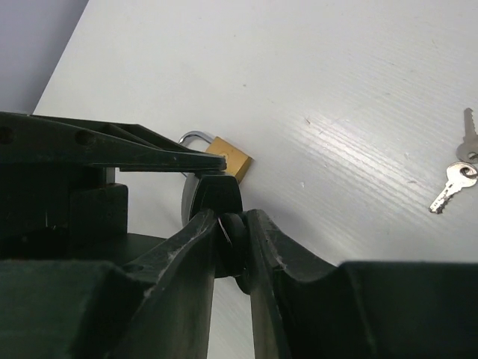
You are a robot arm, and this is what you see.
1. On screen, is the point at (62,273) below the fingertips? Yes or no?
Yes.
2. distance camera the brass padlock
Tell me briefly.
From the viewpoint of this photo, the brass padlock is 309 millimeters away.
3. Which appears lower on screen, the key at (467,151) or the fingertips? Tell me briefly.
In the photo, the fingertips appear lower than the key at (467,151).
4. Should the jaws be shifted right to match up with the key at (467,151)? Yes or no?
yes
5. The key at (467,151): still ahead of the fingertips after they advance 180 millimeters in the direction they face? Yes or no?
no
